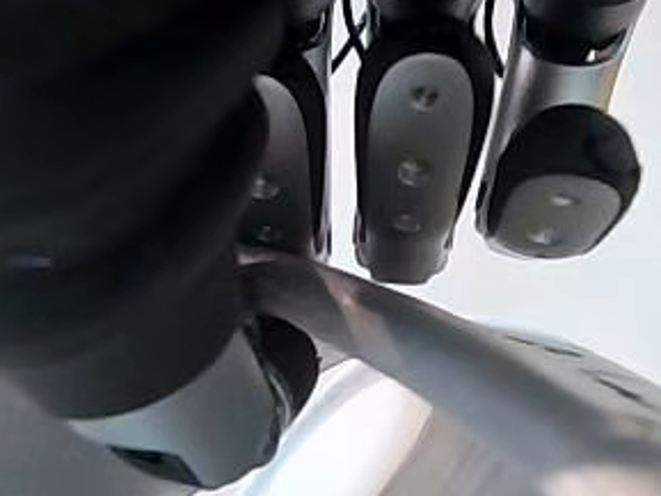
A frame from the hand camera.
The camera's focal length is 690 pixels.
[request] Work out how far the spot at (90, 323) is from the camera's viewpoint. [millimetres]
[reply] Estimated at 63 mm.
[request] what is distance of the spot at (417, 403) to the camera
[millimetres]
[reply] Estimated at 143 mm.
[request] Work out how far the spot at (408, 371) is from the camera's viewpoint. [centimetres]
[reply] Approximately 10.2 cm.
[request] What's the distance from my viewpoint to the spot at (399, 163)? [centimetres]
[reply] The depth is 10.8 cm.
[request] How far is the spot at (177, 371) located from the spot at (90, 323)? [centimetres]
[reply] The distance is about 1.5 cm.
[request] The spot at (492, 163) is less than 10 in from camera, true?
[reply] yes
